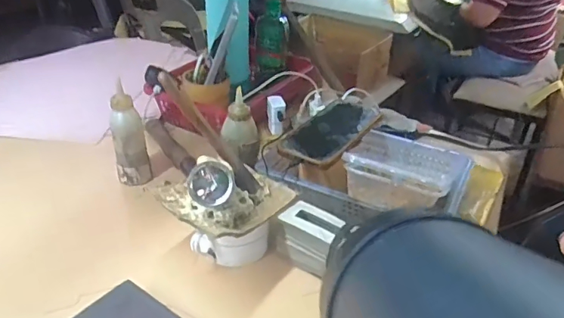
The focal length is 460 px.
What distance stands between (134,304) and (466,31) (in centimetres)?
168.1

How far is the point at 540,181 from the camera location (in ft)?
4.778

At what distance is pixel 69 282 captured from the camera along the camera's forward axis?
506mm

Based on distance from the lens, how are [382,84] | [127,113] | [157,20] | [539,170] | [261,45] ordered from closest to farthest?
[127,113]
[261,45]
[539,170]
[382,84]
[157,20]

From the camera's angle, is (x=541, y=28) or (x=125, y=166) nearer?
(x=125, y=166)

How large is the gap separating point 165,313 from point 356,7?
1638 millimetres

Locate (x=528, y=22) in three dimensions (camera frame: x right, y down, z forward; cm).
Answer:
(87.3, -48.2, 163.7)

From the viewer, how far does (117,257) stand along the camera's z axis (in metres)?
0.556

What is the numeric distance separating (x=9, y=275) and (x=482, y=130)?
2.408m

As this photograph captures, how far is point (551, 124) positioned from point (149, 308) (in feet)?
4.731

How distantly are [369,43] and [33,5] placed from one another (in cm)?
177.5

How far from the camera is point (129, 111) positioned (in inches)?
23.58

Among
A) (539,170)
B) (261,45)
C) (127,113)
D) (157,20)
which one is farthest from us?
(157,20)

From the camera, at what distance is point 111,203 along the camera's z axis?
0.658m

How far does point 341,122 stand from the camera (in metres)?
0.653

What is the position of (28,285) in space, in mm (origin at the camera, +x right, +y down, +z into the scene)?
(-276, 137, 505)

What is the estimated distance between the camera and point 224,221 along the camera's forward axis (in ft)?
1.537

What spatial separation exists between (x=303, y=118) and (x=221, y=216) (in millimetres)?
311

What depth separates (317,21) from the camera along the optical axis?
5.614ft

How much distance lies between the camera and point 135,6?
182.6 cm

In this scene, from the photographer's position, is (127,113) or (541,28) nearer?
(127,113)

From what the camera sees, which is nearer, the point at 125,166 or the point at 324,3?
the point at 125,166

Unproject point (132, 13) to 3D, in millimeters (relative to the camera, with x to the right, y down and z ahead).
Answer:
(-600, -584, 1860)
